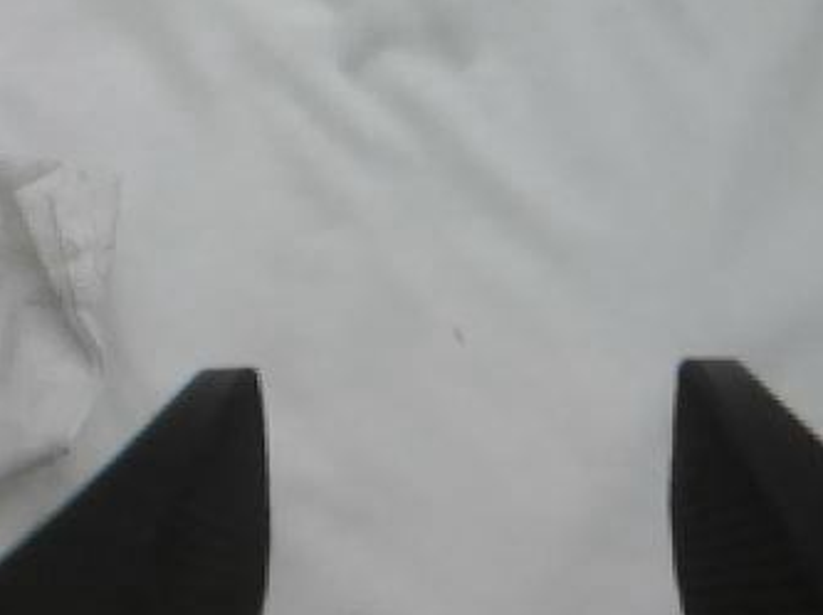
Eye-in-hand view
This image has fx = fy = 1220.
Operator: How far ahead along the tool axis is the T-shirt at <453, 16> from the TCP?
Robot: ~0.227 m
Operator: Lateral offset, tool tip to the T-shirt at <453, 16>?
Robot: 0.002 m to the left
